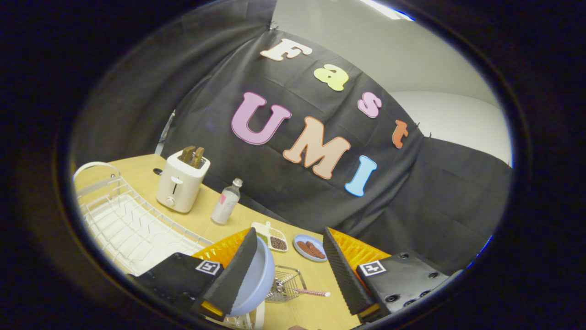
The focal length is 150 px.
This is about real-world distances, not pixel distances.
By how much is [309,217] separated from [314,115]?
28.18 inches

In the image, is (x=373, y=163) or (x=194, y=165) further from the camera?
(x=373, y=163)

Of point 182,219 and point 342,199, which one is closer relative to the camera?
point 182,219

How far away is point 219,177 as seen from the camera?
0.76m

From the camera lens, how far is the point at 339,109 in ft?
2.82

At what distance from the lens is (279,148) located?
809 mm

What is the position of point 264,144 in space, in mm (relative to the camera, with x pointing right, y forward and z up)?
(-164, 788, 165)

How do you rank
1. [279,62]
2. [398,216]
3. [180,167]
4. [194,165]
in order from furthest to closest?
[398,216] > [279,62] > [194,165] > [180,167]

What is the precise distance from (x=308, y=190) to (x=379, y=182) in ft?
1.83

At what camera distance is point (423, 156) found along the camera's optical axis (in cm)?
103.4

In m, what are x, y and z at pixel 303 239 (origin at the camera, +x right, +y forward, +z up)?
(0.038, 0.644, -0.377)

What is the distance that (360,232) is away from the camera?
1002 millimetres

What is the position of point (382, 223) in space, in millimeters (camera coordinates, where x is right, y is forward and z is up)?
(716, 1001, -492)

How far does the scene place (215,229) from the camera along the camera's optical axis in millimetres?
418

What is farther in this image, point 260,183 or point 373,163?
point 373,163

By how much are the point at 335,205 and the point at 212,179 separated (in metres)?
0.78

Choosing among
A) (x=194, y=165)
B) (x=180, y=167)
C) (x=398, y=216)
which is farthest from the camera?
(x=398, y=216)

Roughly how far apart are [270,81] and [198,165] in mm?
681

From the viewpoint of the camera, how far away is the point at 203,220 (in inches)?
16.57

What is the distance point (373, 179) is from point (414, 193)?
0.45 metres

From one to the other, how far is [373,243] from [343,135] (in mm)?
969

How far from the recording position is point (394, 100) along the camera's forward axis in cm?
94.3

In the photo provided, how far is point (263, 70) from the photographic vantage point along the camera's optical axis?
27.93 inches
